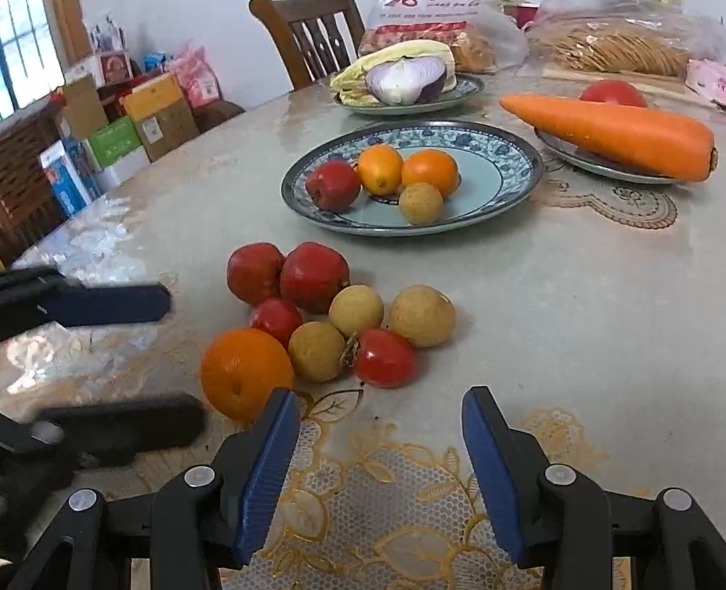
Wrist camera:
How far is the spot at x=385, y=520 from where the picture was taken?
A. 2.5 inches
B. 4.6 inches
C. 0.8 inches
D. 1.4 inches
B

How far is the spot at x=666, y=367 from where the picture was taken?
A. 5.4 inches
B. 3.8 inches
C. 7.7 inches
A

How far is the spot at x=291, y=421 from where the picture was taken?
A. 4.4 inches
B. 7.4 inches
A

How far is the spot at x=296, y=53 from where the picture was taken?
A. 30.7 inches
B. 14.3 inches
A

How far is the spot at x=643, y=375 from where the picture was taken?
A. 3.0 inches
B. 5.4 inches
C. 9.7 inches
B

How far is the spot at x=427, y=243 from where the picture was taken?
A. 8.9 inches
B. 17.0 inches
A

